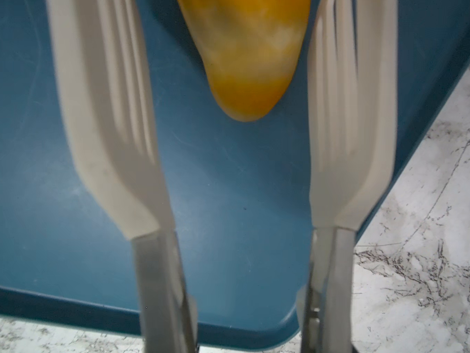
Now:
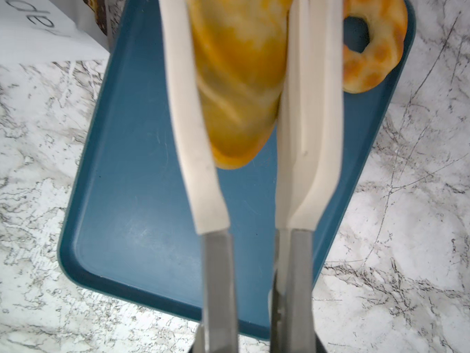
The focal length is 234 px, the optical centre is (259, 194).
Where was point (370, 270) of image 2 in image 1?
[408, 255]
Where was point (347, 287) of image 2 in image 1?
[372, 278]
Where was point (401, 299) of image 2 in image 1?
[436, 289]
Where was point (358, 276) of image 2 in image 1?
[390, 263]
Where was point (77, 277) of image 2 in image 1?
out of view
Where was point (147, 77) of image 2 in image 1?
out of view
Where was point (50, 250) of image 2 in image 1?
out of view
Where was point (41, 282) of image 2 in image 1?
out of view
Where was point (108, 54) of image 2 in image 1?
out of view
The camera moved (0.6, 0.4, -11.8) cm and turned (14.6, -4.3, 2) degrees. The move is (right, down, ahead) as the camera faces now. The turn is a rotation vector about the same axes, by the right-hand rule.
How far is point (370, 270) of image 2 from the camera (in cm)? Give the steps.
In image 1: (408, 255)
Lens distortion: small, but non-square pixels can throw off triangulation
Depth ≈ 29.0 cm
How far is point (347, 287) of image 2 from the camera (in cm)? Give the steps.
In image 1: (372, 278)
Lens distortion: small, but non-square pixels can throw off triangulation
Depth ≈ 29.0 cm
